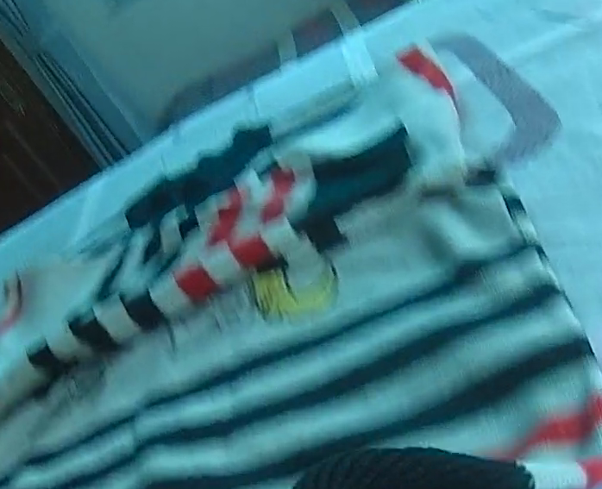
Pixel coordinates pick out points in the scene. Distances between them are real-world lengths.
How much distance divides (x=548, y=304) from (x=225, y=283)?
0.672 feet

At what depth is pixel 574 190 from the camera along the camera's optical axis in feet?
1.03

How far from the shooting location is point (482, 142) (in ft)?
1.28

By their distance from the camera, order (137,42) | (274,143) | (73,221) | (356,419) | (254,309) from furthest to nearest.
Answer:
(137,42)
(73,221)
(274,143)
(254,309)
(356,419)

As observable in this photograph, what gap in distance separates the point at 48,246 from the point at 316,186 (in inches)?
15.62

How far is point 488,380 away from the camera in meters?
0.24

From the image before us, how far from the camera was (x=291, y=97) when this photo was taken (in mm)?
629

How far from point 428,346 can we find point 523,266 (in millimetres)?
57

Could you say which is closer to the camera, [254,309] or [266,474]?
[266,474]

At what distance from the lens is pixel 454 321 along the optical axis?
0.28 meters

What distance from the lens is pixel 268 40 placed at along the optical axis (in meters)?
2.06

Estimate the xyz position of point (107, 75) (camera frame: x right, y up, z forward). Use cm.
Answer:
(-64.9, 59.3, 207.9)

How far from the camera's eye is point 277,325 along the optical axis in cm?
34.9

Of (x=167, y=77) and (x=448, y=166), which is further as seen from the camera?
(x=167, y=77)

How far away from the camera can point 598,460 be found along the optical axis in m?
0.19

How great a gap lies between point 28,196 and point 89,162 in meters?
0.30

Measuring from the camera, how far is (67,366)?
16.89 inches

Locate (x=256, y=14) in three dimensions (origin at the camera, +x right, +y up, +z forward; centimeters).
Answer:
(-14.4, 76.2, 202.0)

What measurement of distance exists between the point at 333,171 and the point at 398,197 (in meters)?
0.08

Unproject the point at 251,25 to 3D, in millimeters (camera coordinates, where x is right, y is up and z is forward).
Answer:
(-162, 729, 2040)

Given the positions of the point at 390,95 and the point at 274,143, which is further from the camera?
the point at 274,143

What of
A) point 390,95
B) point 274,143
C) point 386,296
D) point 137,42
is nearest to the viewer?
point 386,296

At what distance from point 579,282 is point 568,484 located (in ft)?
0.34
